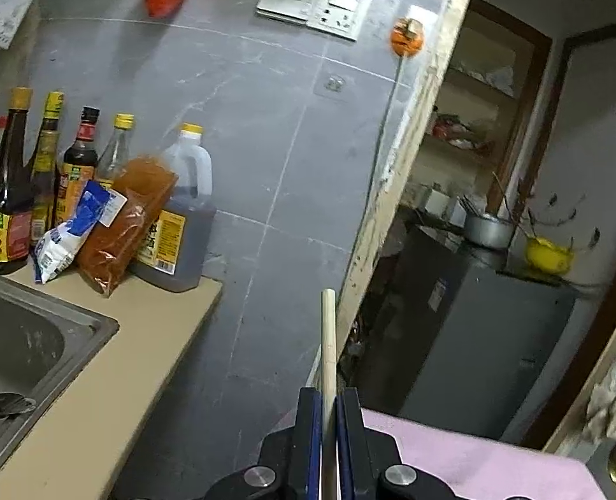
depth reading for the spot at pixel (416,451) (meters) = 0.381
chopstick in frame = yes
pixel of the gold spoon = not in this picture
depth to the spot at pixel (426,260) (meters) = 1.288
